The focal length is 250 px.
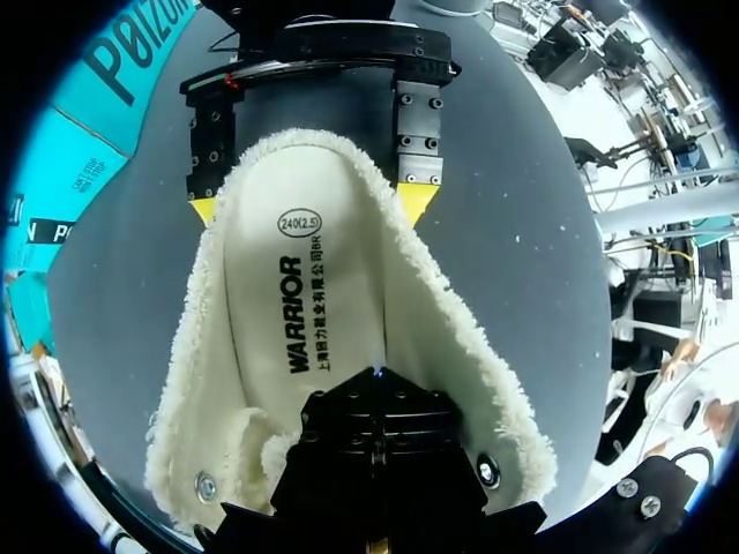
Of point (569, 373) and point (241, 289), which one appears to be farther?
point (569, 373)

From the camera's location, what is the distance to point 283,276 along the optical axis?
0.09 m

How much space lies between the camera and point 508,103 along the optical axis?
14.5 cm

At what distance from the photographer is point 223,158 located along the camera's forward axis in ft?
0.28

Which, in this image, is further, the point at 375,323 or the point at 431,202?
the point at 431,202

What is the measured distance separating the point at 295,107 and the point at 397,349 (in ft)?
0.52

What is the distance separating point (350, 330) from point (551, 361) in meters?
0.16

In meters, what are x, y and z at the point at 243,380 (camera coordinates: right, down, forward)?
(-0.061, 0.045, 0.095)

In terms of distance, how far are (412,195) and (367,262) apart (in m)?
0.04

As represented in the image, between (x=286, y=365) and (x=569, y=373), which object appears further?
(x=569, y=373)

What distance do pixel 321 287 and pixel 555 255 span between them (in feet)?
0.55

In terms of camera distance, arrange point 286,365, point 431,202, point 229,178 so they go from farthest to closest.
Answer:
point 431,202 → point 286,365 → point 229,178

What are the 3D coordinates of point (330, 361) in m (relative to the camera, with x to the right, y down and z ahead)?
(-0.020, 0.035, 0.105)

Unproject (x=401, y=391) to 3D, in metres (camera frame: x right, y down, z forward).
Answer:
(0.010, 0.040, 0.085)

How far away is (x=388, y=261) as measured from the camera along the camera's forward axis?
0.09 meters

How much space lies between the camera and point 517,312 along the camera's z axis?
5.53 inches

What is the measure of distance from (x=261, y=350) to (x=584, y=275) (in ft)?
0.78

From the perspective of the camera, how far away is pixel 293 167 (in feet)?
0.27

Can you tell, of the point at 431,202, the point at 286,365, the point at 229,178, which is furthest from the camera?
the point at 431,202

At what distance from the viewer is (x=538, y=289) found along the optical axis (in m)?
0.14

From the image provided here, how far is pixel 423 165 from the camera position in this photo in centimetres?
9.6

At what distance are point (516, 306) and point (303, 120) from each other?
0.18 meters

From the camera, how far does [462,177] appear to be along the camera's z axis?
0.447 feet
